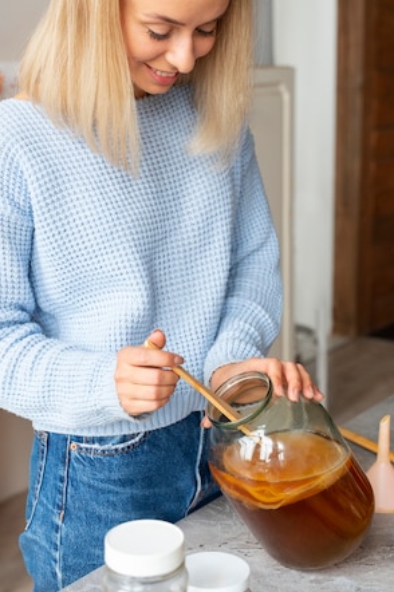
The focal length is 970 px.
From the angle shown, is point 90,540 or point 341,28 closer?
point 90,540

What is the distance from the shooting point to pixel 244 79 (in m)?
1.34

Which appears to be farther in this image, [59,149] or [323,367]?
[323,367]

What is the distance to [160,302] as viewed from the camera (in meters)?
1.25

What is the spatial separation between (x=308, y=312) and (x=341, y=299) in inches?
6.7

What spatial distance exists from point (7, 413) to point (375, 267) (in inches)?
89.4

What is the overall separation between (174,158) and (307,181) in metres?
3.25

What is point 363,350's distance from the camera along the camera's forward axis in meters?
4.43

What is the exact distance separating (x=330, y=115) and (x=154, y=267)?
3289mm

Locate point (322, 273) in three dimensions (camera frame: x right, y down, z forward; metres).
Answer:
(0.59, -0.10, 4.55)

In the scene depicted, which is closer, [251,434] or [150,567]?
[150,567]

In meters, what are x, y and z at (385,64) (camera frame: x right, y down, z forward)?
(0.87, -1.06, 4.43)

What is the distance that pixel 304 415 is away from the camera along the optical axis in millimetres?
963

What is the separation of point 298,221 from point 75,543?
3.44m

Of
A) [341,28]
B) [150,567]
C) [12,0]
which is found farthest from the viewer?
[341,28]

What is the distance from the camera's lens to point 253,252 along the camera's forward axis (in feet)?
4.66

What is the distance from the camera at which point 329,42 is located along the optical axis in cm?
428

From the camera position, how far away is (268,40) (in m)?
3.68

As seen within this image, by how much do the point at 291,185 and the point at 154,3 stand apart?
2.23m

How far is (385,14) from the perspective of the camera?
4344mm

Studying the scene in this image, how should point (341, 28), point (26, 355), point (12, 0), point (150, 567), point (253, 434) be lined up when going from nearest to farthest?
point (150, 567) → point (253, 434) → point (26, 355) → point (12, 0) → point (341, 28)

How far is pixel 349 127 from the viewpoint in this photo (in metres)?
4.36

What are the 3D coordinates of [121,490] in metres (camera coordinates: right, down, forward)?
(-0.10, 0.25, 1.22)
